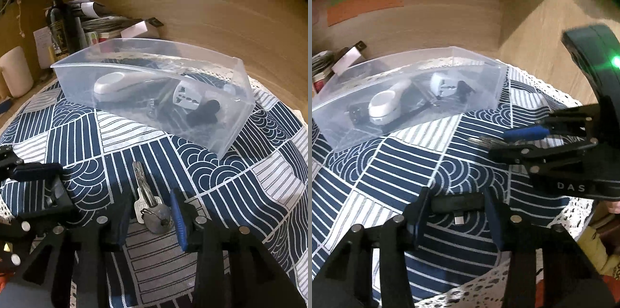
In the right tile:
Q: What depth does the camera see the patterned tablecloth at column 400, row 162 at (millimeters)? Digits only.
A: 142
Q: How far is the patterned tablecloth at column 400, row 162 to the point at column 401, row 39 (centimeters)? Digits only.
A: 35.1
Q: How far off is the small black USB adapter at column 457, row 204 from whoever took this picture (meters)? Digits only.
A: 0.114
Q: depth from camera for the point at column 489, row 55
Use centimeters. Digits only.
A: 42.4
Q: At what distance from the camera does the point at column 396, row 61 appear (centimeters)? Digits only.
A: 22.3
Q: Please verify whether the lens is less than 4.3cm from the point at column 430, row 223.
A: no
